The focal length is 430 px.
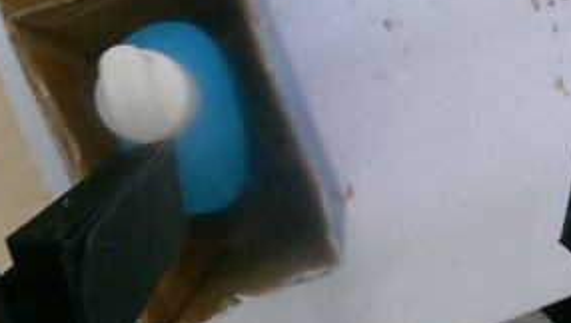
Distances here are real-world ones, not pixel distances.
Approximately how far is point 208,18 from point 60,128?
0.365 feet

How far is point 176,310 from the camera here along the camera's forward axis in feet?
0.76

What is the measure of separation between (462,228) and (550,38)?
165 mm

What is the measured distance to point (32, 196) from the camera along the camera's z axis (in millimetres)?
386

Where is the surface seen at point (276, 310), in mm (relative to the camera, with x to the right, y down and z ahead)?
(-6, 119, 354)

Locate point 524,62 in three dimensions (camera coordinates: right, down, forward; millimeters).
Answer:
(187, -77, 318)

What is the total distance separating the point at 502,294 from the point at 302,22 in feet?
0.88

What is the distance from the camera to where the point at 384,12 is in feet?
1.07

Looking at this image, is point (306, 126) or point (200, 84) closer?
point (200, 84)

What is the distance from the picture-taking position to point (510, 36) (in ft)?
1.04

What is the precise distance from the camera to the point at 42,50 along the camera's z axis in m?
0.20

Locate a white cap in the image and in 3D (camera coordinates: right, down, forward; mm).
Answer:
[170,114], at (-40, -17, 155)

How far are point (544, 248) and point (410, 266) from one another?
108 millimetres

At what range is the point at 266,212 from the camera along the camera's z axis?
1.122 feet

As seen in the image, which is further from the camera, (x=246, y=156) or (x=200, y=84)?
(x=246, y=156)

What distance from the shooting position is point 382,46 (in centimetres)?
32.9

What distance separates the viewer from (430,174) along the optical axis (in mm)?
332

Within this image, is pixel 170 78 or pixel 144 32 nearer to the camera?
pixel 170 78
